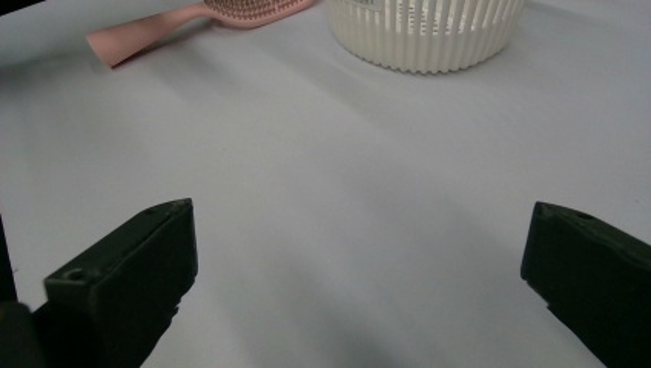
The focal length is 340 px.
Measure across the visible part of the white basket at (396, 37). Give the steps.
True size ~ 12.4 cm
Edge pixels: (337, 36), (510, 36)
Size in the image = 510 - 337 = 173 px
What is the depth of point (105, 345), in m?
0.059
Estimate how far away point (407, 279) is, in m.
0.148
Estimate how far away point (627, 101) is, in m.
0.196
